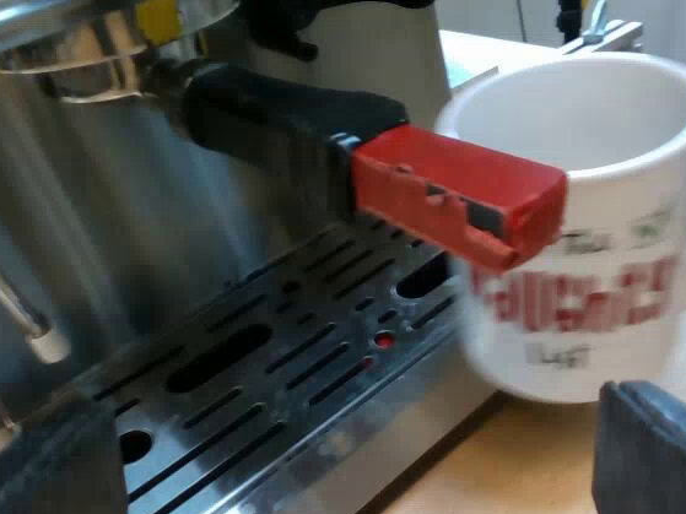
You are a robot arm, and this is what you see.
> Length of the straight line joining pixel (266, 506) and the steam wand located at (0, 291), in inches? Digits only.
5.5
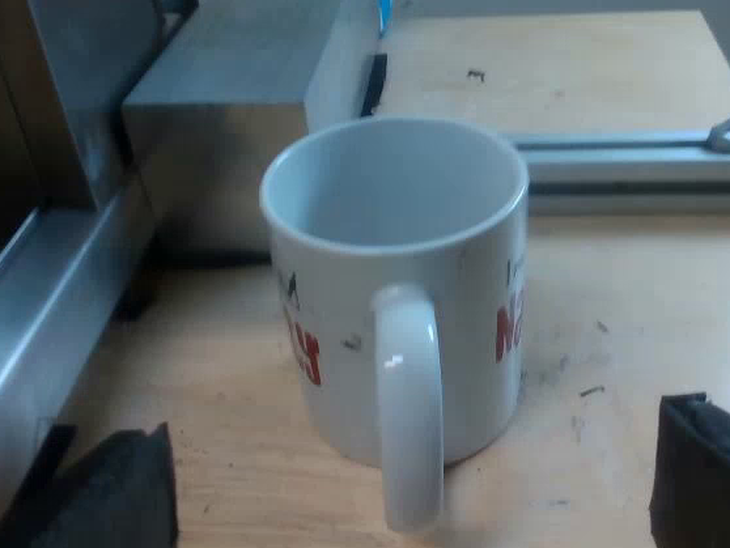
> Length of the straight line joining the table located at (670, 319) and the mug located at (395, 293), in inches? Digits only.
6.1
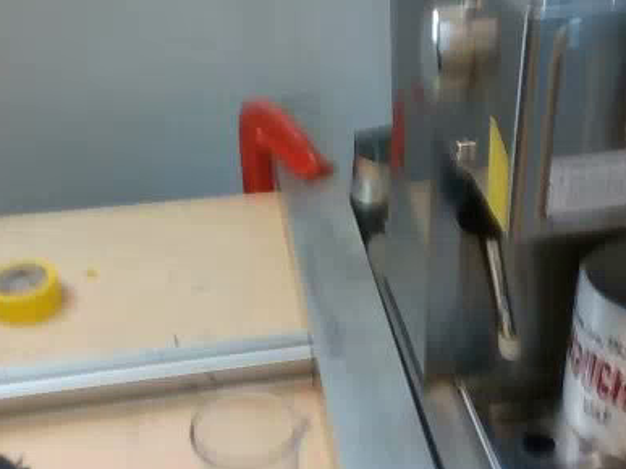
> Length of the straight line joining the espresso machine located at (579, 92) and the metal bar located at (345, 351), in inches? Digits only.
11.6
